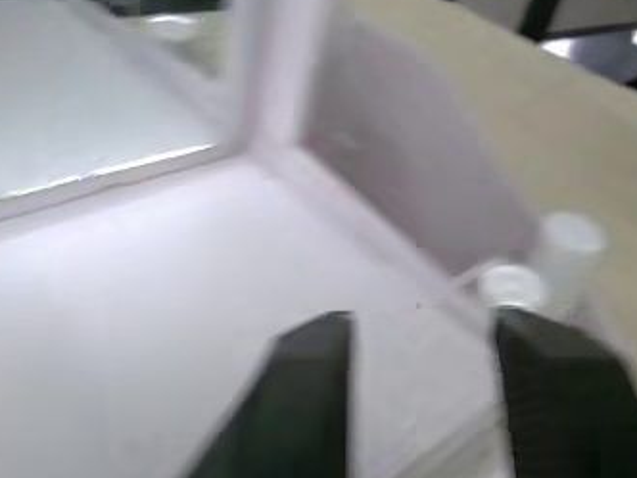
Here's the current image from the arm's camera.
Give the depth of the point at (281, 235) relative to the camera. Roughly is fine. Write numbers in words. Twenty-five centimetres
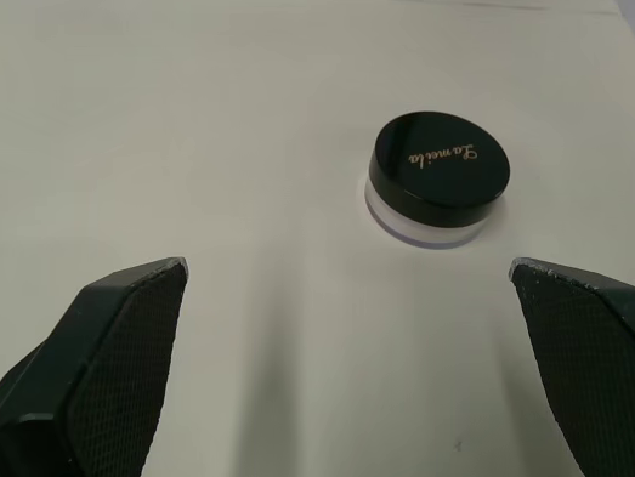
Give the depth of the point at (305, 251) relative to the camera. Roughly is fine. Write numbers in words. Nineteen centimetres
